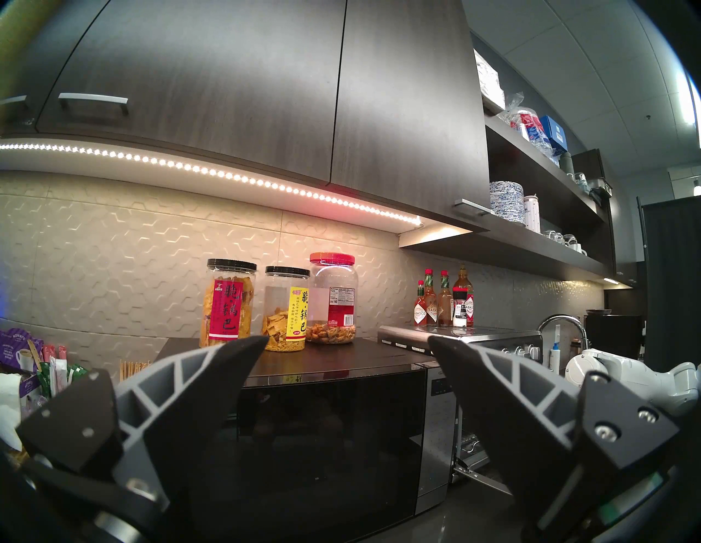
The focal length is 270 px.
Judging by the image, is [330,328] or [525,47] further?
[525,47]

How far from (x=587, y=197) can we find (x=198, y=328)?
6.364ft

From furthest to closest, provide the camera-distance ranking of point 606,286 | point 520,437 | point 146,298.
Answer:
1. point 606,286
2. point 146,298
3. point 520,437

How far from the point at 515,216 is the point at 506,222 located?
164 mm

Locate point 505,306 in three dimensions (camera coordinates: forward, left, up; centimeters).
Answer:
(129.3, -79.2, -18.4)

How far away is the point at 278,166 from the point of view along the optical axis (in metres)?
0.40

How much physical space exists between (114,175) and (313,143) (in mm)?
472

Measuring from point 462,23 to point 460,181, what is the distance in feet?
2.03

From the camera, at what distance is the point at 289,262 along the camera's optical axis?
752mm

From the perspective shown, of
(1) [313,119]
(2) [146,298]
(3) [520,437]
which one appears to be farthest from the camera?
(2) [146,298]

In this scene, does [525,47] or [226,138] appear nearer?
[226,138]

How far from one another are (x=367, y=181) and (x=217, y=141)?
0.25 metres

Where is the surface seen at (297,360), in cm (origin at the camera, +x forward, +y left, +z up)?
(44.9, 8.8, -15.6)

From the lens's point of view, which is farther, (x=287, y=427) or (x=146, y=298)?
(x=146, y=298)

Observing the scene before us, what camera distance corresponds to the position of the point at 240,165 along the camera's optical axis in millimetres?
391

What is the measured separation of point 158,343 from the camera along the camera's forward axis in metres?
0.57

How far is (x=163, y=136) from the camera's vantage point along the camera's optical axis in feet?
1.05

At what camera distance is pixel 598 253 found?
4.932ft

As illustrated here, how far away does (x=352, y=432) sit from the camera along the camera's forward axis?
371 mm

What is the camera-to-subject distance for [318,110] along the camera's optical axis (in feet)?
1.43

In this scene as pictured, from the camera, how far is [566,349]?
5.150ft

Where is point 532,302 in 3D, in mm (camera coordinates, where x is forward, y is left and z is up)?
(1449, -1063, -186)

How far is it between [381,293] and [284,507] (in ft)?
2.19
